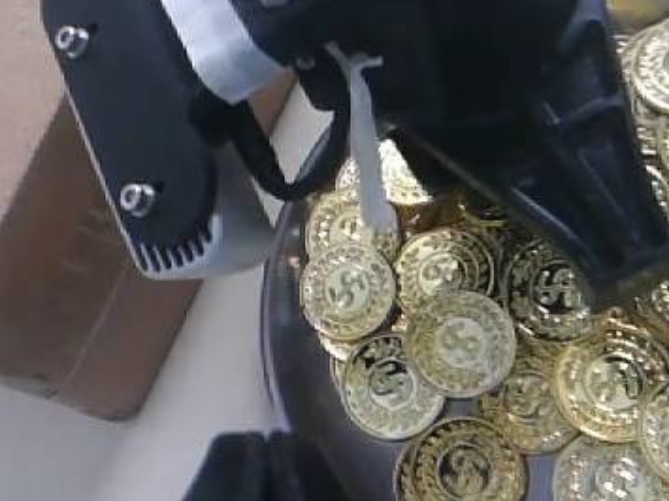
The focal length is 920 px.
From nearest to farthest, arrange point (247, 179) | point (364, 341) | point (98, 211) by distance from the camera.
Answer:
point (247, 179) → point (98, 211) → point (364, 341)

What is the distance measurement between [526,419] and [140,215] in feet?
0.485

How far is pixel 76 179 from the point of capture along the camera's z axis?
27.0cm

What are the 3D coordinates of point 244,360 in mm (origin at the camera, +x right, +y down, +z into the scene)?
(-33, 40, 331)

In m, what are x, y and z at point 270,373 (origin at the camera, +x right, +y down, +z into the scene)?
(-0.021, 0.041, 0.309)

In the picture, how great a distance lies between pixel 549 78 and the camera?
203mm

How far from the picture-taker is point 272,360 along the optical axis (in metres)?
0.309

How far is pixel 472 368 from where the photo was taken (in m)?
0.294

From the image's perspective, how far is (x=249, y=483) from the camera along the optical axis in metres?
0.099

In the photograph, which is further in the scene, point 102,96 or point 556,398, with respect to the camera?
point 556,398

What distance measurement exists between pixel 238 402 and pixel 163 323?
0.039 meters

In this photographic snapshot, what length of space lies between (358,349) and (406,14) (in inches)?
5.88

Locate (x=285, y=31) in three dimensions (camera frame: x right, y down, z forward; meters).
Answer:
(-0.010, -0.043, 0.182)

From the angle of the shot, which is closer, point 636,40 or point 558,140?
point 558,140

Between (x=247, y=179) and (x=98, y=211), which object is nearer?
(x=247, y=179)

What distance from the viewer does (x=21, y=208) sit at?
0.840ft

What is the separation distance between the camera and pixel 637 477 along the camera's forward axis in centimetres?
27.1

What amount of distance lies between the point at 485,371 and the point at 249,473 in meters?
0.200

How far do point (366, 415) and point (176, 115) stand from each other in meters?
0.141

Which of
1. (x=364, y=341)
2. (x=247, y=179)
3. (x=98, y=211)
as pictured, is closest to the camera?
(x=247, y=179)

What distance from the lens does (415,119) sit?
20.7 centimetres

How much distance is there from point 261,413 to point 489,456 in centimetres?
8.1

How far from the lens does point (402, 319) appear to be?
306 mm
